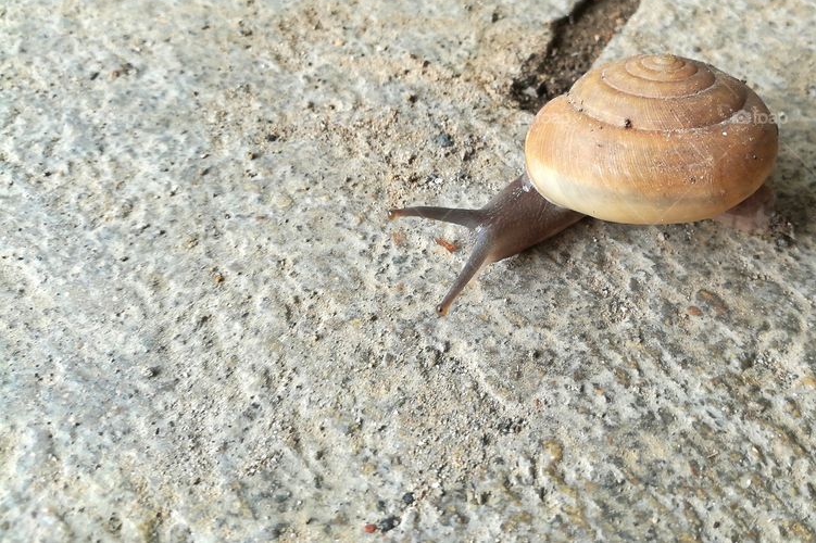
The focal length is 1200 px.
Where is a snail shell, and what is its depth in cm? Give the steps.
Position in the image: (651, 141)
Endpoints: (525, 150), (777, 135)
Size in the image = sqrt((777 - 525)^2 + (150 - 135)^2) = 252 px
Physical size ≈ 2.7 cm
Depth = focal length * physical size / size in the image = 1200 * 2.7 / 252 = 12.9 cm
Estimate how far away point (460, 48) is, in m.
0.163
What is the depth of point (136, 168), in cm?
14.4
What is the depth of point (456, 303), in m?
0.131
